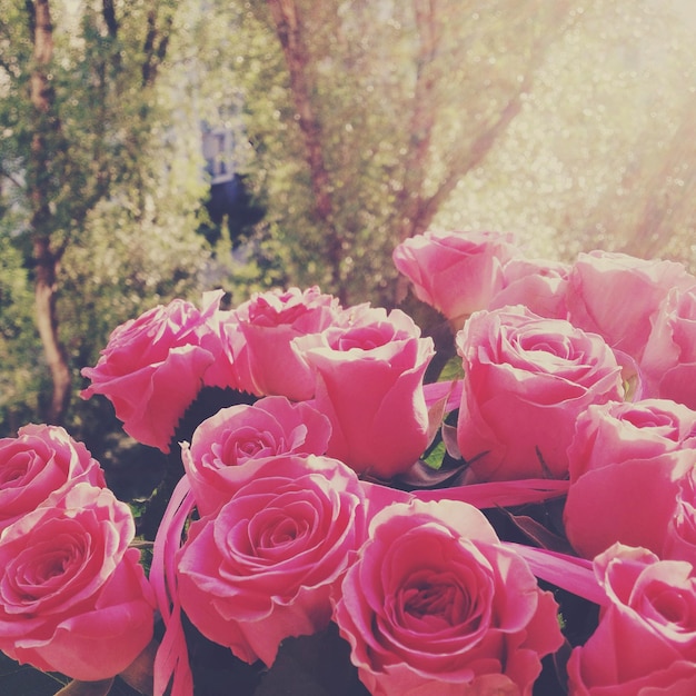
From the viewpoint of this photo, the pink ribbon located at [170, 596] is 0.425 metres away.
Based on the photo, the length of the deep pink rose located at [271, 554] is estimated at 0.076 metres.
